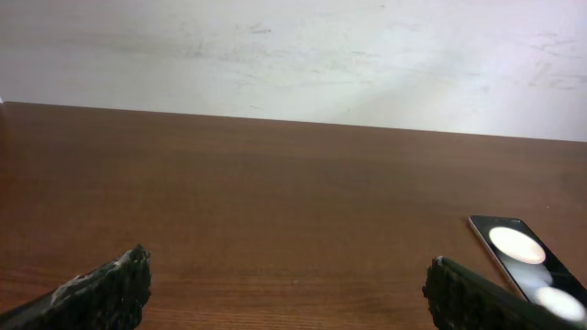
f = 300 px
Across and up/down, how far is the phone from where the TCP is pointing? Round it.
Right by 10 in, down by 7 in

